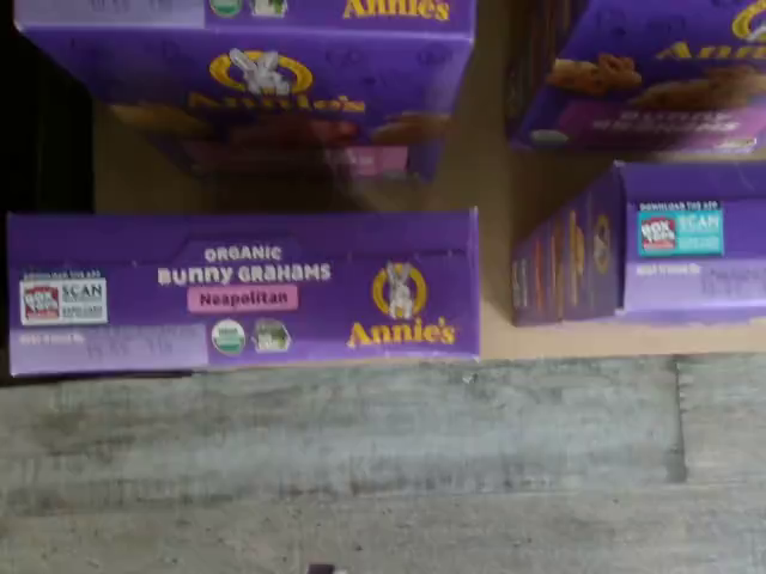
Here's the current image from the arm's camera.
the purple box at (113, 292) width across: 4.3 centimeters
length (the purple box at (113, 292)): 13.5 centimeters
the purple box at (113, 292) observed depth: 20.8 centimeters
